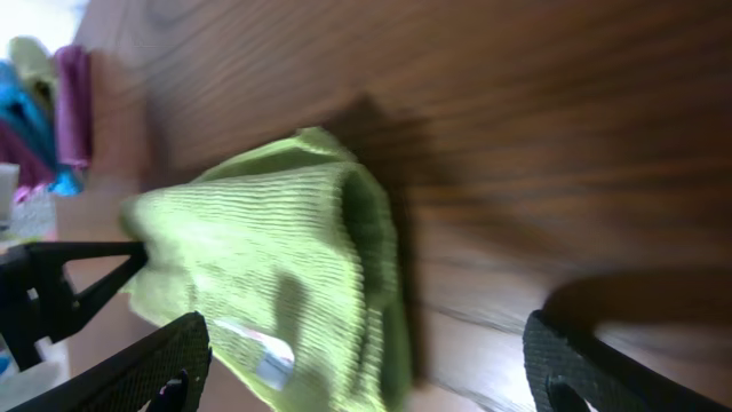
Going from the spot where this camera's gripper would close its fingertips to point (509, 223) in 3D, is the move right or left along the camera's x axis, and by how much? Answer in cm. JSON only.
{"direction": "right", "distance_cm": 3.9}

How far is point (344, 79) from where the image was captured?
13.7cm

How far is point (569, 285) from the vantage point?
88 millimetres

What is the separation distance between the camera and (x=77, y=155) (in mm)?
453

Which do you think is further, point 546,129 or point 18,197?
point 18,197

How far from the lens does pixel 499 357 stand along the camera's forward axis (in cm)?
10.2

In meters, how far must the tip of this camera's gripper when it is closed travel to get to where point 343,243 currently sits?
0.035

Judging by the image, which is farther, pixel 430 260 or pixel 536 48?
pixel 430 260

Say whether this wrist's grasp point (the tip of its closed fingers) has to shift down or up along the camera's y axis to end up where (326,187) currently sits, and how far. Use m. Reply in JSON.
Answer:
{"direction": "up", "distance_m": 0.040}

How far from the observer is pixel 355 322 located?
0.401ft

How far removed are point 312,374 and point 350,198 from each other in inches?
2.66

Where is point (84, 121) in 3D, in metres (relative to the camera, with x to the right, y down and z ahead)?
(-0.347, -0.103, 0.458)

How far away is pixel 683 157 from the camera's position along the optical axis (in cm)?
7.2

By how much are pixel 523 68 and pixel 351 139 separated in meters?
0.064

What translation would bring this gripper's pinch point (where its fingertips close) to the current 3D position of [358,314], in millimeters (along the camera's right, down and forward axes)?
(-1, 1, 27)

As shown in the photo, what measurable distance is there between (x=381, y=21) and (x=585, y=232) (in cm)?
8.9

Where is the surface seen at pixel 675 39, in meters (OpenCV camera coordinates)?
(0.061, -0.032, 0.071)

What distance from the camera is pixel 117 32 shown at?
0.351 metres

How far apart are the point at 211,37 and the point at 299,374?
18.6 cm

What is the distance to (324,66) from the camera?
0.144 m

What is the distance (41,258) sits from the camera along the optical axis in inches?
9.64

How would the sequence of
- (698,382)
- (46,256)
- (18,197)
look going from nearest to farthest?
(698,382)
(46,256)
(18,197)

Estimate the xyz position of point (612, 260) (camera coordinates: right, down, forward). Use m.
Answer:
(0.055, 0.012, 0.082)

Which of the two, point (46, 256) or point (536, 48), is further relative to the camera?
point (46, 256)

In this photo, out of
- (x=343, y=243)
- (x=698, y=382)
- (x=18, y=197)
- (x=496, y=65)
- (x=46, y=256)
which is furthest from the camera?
(x=18, y=197)

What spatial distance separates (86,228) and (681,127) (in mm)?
671

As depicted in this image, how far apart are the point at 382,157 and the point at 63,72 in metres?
0.494
